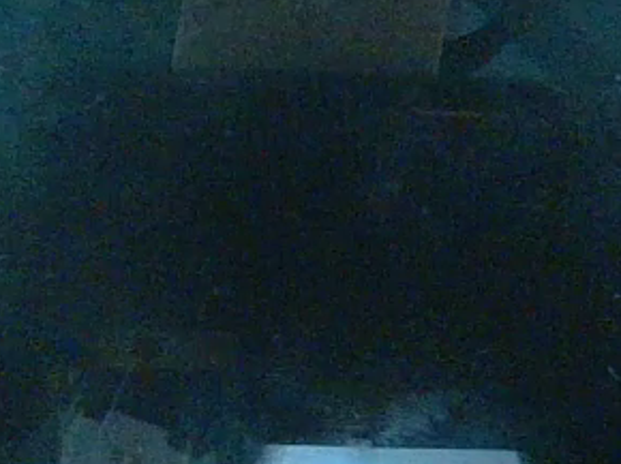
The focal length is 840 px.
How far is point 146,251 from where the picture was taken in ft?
0.248

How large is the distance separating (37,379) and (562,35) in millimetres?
57

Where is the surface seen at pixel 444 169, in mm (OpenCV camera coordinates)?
(12, -5, 73)

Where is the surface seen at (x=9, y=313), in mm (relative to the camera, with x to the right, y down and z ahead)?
(-28, 7, 77)

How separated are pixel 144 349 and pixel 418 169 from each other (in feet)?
0.100

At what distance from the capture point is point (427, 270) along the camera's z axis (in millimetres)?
77

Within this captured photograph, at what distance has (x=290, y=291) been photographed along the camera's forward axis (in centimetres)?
7.7

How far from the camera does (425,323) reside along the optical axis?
7.9 cm

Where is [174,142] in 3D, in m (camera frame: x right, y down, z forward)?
(-0.012, -0.008, 0.072)

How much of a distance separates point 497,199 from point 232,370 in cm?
2.9

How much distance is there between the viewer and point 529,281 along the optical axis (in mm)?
77

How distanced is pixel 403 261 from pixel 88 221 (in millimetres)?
28

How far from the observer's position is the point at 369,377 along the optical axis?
3.18 inches

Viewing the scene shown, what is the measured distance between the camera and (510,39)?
69 mm

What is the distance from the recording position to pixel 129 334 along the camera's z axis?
0.257ft

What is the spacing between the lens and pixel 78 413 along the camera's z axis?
3.19 inches
